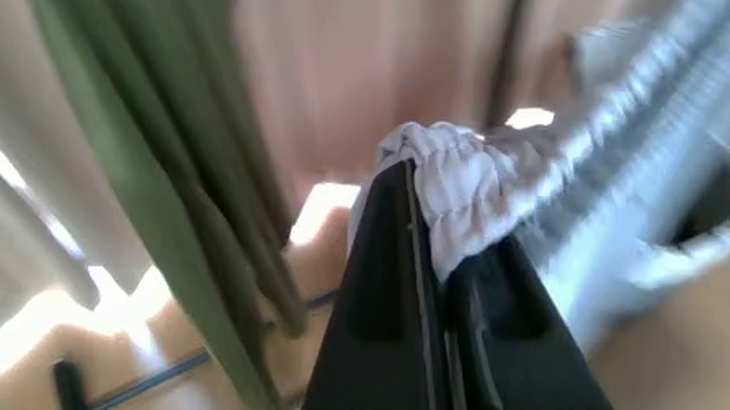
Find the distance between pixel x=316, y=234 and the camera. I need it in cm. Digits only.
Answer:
114.4
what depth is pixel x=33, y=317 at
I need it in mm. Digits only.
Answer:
1021
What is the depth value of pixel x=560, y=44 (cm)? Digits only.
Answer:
108.3
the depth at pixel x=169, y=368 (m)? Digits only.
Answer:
0.985
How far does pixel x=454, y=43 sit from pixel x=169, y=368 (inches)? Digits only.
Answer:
30.5
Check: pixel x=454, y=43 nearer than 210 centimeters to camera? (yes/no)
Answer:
Yes.
